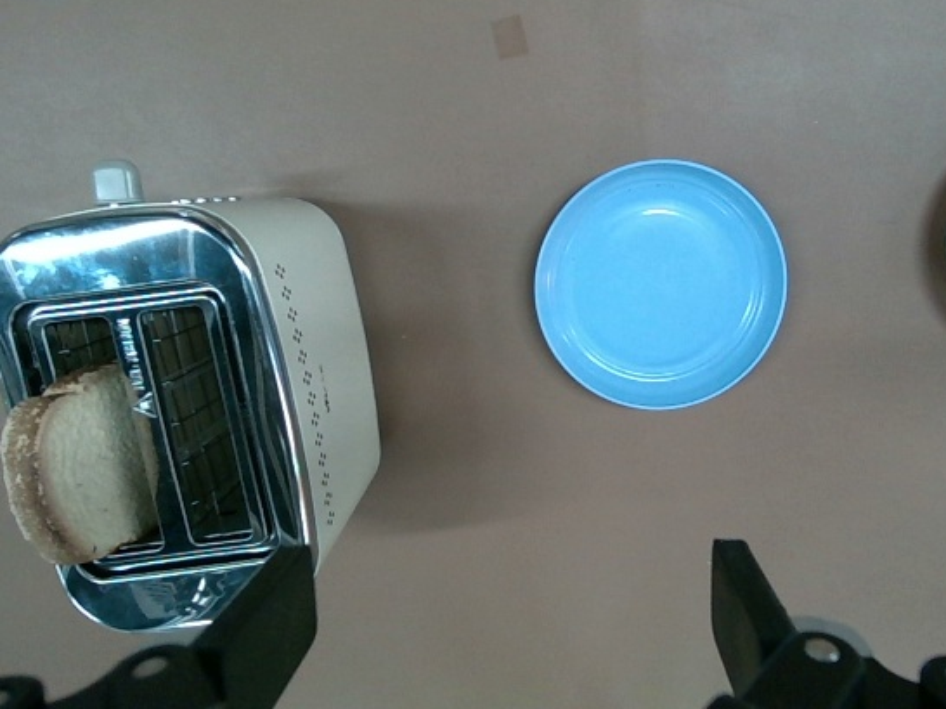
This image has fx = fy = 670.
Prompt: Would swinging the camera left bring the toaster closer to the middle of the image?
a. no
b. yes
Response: b

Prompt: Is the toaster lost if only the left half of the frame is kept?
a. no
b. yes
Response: a

